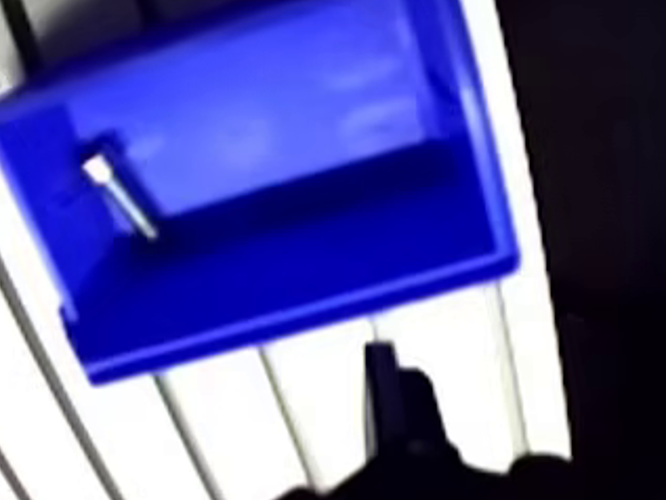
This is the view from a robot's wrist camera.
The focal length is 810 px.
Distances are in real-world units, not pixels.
Q1. Based on this photo, what's the distance between pixel (x=9, y=490) and pixel (x=185, y=406)? Round it. Tell me briefly.
A1. About 11 centimetres.

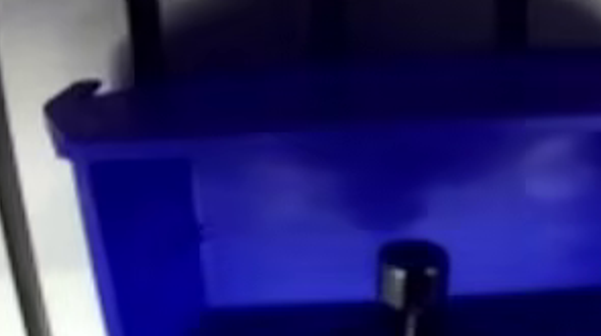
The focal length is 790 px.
Q2. Based on this photo, what's the distance between pixel (x=593, y=21) and pixel (x=455, y=271)? Round it. Tell me briefly.
A2. About 8 centimetres.

